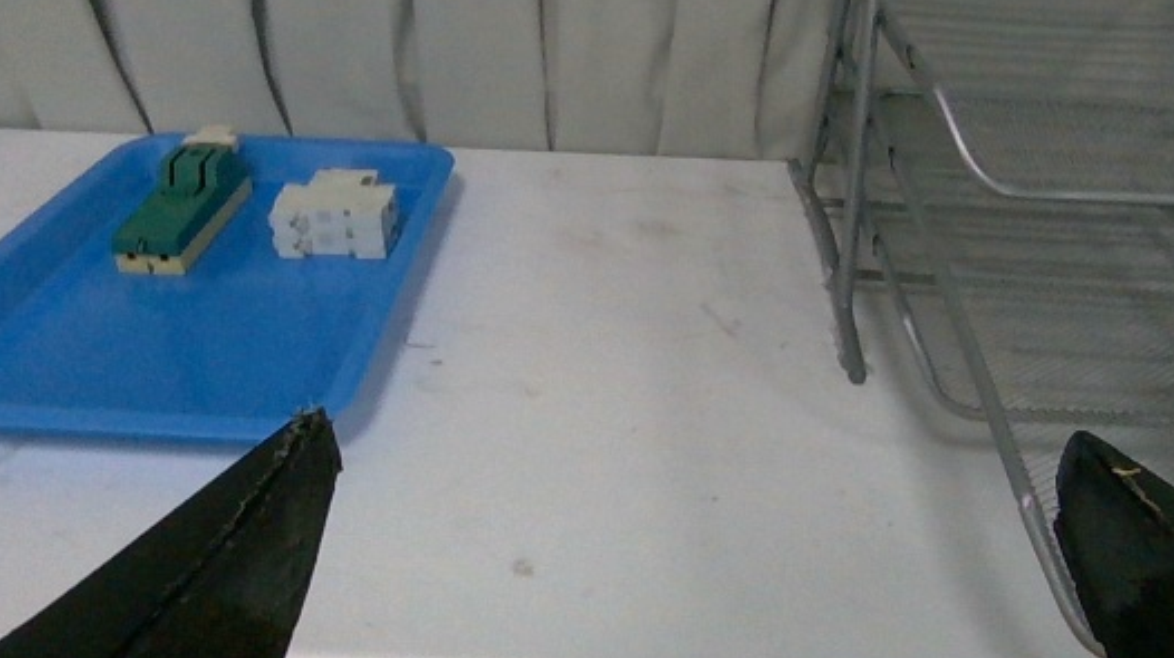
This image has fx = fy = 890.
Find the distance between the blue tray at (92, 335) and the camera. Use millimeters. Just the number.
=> 532
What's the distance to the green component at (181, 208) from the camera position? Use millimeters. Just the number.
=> 595
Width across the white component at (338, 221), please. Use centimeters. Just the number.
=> 8.1
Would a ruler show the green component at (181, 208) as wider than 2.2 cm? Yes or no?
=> Yes.
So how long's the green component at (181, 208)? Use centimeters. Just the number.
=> 11.3
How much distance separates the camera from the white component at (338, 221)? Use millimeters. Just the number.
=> 581
